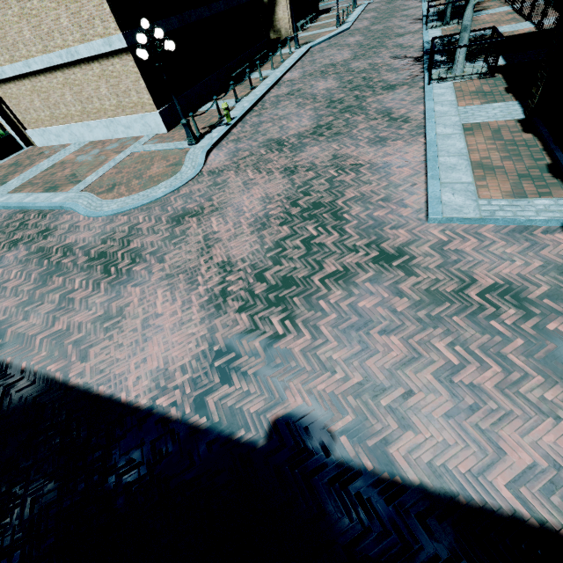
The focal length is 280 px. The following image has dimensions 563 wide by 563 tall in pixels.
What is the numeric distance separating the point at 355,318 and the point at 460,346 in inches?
57.1

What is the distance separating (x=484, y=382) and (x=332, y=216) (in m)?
4.21

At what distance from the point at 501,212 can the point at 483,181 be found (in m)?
1.15

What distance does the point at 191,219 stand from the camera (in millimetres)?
7555

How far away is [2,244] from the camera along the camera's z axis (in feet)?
28.8

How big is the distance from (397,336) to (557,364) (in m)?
1.84

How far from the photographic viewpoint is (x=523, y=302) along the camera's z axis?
4.11 meters

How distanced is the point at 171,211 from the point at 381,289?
20.5ft

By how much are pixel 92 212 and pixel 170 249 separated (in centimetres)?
417

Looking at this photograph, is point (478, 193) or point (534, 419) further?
point (478, 193)

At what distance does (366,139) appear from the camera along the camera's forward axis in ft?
28.5

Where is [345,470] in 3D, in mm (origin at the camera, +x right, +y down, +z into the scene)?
(721, 2134, 3184)

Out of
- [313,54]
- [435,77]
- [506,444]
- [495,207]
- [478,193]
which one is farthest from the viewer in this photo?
[313,54]

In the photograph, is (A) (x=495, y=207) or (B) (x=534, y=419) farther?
(A) (x=495, y=207)

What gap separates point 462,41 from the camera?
984 centimetres

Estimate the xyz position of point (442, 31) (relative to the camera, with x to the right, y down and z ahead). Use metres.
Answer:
(8.92, -13.83, 15.55)

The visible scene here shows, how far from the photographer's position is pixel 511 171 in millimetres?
6027

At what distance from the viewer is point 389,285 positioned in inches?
189

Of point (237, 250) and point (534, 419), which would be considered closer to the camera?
point (534, 419)

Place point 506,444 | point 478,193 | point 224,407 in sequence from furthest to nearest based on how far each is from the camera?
point 478,193 > point 224,407 > point 506,444

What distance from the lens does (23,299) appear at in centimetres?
662

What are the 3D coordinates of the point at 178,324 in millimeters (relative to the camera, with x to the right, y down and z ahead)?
(-1890, 780, 5148)

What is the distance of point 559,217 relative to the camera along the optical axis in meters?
4.86
